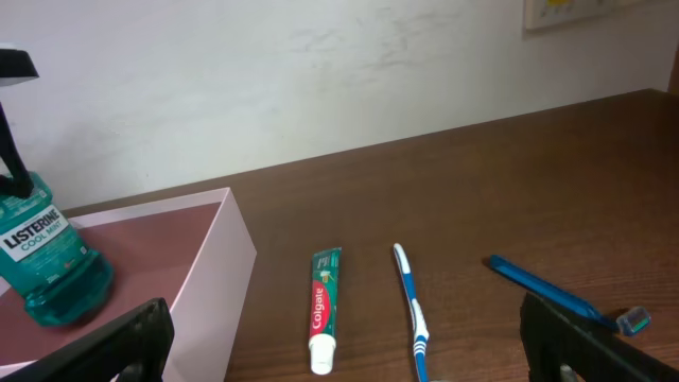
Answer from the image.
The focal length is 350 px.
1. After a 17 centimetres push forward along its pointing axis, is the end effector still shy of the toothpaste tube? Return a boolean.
True
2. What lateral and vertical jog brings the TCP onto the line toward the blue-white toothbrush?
Right: 6.3 centimetres and down: 13.5 centimetres
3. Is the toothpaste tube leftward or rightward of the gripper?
Left
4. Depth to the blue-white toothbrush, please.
Approx. 26.0 centimetres
